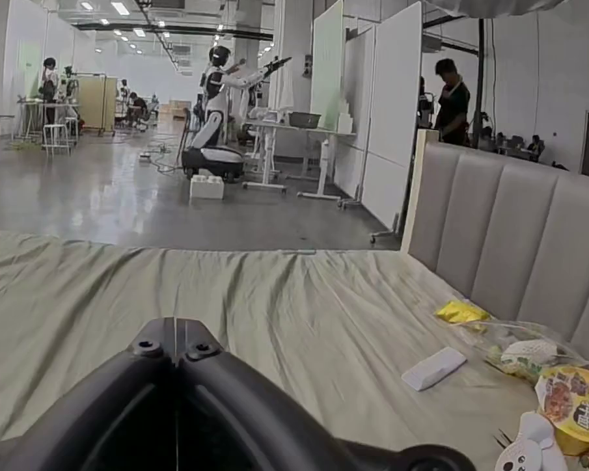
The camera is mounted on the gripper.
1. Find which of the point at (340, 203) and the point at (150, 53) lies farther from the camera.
point at (150, 53)
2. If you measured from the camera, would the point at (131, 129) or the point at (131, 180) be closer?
point at (131, 180)
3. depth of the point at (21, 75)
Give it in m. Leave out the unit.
5.1
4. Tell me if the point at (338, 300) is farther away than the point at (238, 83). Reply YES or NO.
NO
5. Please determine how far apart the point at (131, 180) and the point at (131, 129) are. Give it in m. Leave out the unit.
2.9
